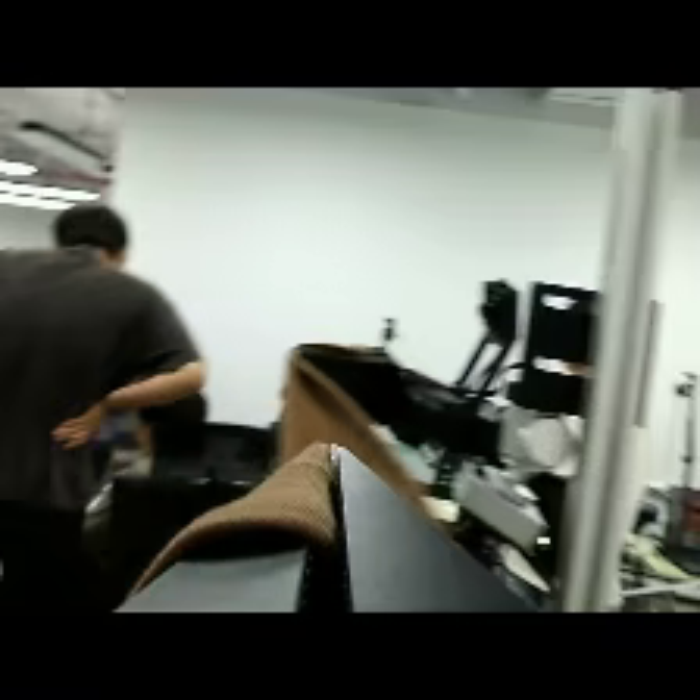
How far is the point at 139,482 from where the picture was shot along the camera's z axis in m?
1.872

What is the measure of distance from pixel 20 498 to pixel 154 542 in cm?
33.7

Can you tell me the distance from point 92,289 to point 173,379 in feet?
0.995

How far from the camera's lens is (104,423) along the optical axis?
201.2cm

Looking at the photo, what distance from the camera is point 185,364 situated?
1.877 metres

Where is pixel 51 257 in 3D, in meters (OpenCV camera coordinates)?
(-0.710, -0.270, 1.941)

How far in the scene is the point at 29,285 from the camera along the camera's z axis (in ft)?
6.067

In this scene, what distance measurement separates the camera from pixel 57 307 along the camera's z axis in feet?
5.935

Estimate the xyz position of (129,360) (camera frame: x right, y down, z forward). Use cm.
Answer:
(-48.7, -0.3, 186.1)

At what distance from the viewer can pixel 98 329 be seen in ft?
5.931

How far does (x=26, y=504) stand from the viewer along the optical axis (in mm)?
1752

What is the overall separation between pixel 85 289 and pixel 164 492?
54.0 centimetres

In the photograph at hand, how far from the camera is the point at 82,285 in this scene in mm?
1859

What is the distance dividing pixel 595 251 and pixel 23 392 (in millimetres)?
3891

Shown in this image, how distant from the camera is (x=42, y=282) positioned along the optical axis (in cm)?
185.9

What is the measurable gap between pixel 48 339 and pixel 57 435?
231 mm

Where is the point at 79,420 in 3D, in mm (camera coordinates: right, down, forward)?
(-591, 140, 1802)
